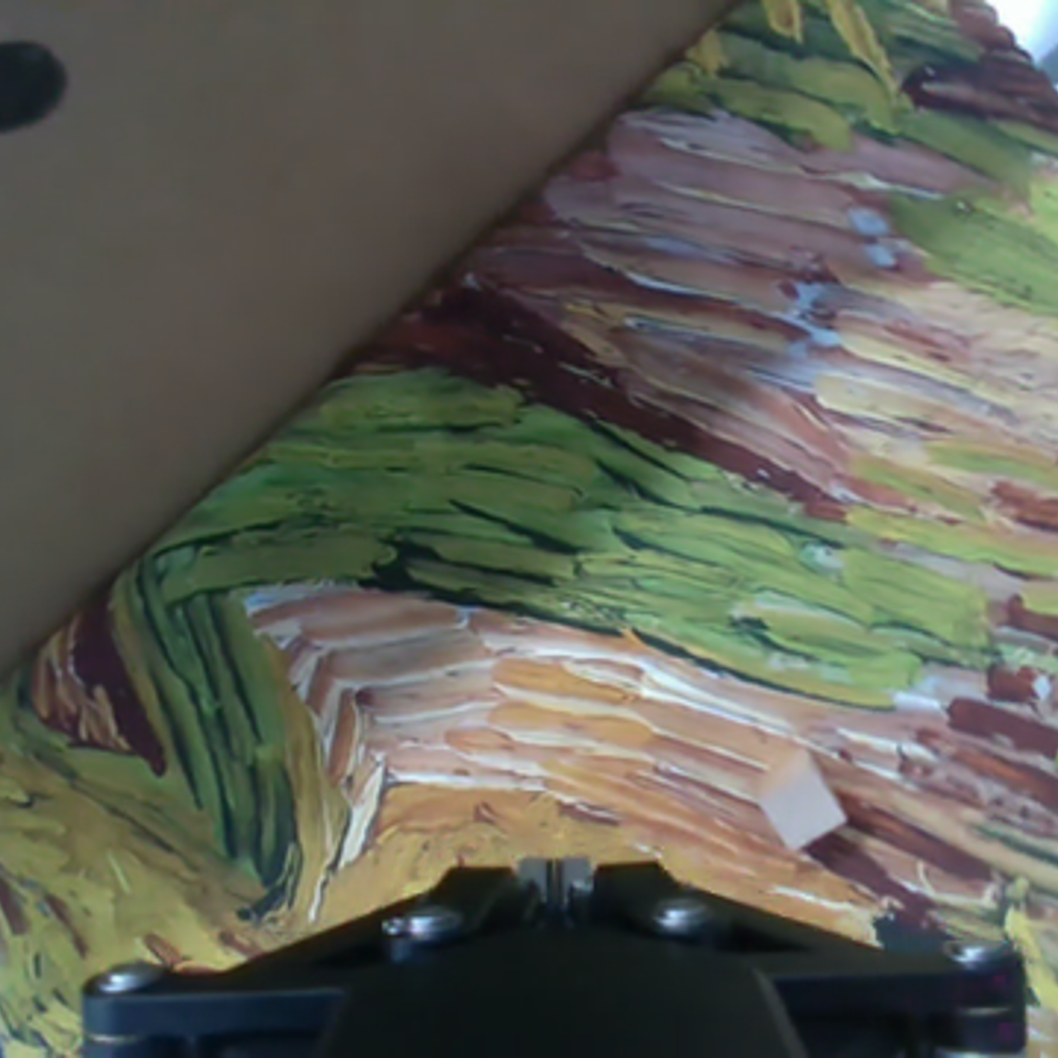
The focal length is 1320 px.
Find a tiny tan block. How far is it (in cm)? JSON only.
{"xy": [794, 792], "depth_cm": 38.9}
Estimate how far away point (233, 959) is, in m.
0.419
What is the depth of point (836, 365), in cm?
39.1
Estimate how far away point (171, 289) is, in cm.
33.3
